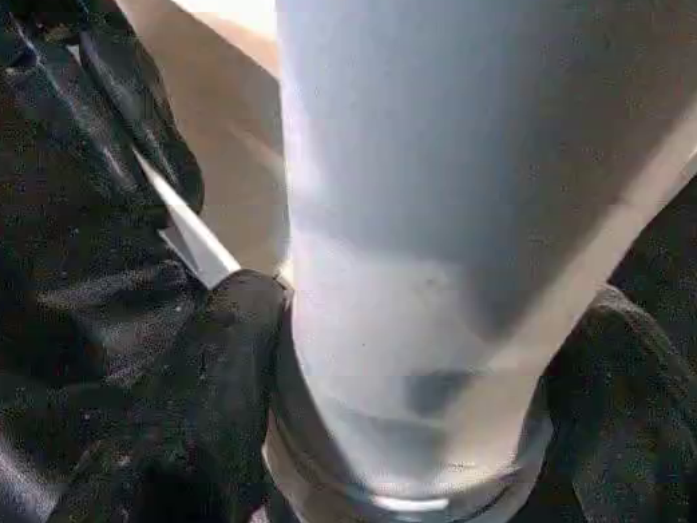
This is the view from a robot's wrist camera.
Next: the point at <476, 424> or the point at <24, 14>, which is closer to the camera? The point at <476, 424>
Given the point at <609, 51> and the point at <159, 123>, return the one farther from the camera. The point at <159, 123>
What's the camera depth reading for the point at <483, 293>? 5.7 centimetres
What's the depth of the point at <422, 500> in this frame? 8.7 centimetres
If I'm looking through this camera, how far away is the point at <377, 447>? 8.2 centimetres
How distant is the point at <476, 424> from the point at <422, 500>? 2.0 centimetres
